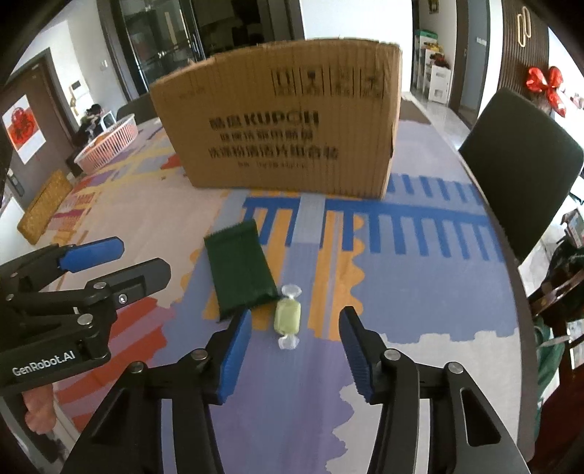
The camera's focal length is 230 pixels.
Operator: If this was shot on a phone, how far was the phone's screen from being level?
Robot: 39 deg
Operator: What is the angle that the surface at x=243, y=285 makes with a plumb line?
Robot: 86 deg
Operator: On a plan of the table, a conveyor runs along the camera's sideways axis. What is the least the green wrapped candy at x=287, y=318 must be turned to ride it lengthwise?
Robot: 84 deg
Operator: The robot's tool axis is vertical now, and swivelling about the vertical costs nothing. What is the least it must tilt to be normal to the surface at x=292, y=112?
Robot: 87 deg
